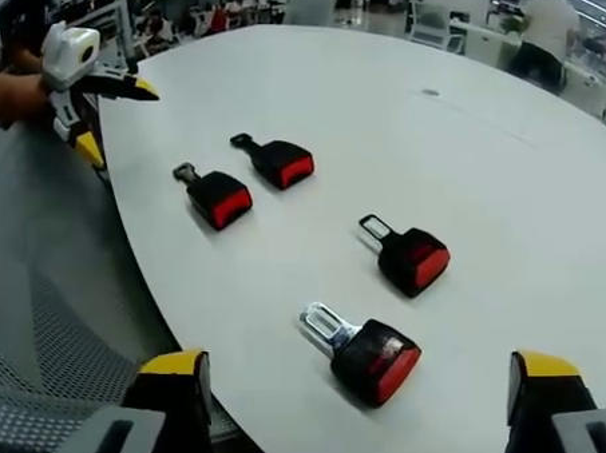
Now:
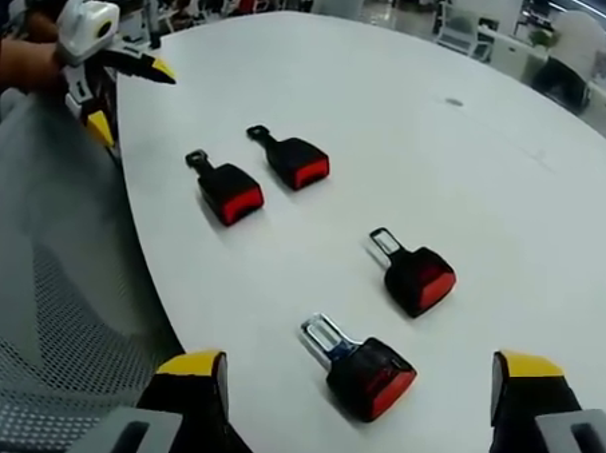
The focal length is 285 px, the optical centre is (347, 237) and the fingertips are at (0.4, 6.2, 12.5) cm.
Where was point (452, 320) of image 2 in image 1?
[450, 296]
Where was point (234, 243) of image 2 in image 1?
[226, 246]
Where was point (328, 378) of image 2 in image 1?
[331, 366]
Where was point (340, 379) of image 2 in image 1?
[344, 365]
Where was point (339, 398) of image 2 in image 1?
[344, 385]
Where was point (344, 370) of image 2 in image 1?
[346, 356]
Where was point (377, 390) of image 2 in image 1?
[382, 373]
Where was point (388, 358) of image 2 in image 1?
[390, 338]
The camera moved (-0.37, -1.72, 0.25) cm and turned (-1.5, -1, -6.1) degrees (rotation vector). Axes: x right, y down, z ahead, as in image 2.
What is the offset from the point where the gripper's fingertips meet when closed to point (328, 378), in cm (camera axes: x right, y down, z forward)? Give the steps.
Match in image 1: (331, 366)
Lens distortion: too large to triangulate
Depth ≈ 18.1 cm
Right of the camera ≈ -1.3 cm
Down from the camera ≈ 9.8 cm
From the fingertips = (right, down, depth) - fingertips = (-1.3, 9.8, 18.1) - (0.4, 6.2, 12.5) = (-1.7, 3.6, 5.6) cm
Would closing now pinch that exact spot? no
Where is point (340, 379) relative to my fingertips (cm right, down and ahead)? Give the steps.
Match in image 1: (344, 365)
Lens distortion: too large to triangulate
Depth ≈ 17.4 cm
Right of the camera ≈ -0.5 cm
Down from the camera ≈ 9.5 cm
From the fingertips = (right, down, depth) - fingertips = (-0.5, 9.5, 17.4) - (0.4, 6.2, 12.5) = (-0.9, 3.3, 4.9) cm
Would closing now pinch that exact spot? no
